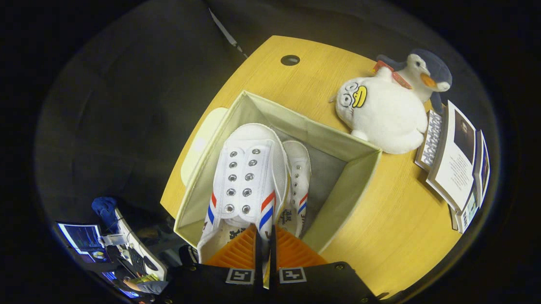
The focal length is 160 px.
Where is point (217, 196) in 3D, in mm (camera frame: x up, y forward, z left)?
(-46, 136, 49)

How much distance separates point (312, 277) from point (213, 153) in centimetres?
19.8

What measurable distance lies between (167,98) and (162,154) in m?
0.359

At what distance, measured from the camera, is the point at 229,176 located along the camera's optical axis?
5.69 inches

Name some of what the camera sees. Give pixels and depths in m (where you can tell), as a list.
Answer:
- open beige fabric storage box [349, 187]: 0.200 m
- wooden table [387, 235]: 0.247 m
- penguin toy [437, 66]

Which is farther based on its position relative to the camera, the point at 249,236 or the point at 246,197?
the point at 246,197

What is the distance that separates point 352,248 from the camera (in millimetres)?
265

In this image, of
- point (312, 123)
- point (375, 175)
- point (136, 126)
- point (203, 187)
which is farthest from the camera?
point (136, 126)

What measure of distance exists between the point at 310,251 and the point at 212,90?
940 mm

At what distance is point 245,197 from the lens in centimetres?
13.4

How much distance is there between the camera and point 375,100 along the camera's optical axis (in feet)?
0.704

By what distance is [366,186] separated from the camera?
0.142 metres

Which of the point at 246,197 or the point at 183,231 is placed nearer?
the point at 246,197

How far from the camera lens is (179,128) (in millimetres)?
768

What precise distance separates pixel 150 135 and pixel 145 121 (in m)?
0.096

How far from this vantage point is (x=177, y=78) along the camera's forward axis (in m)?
0.589

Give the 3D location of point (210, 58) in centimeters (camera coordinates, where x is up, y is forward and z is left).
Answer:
(57.5, 66.2, 30.6)

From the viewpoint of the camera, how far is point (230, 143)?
6.47 inches
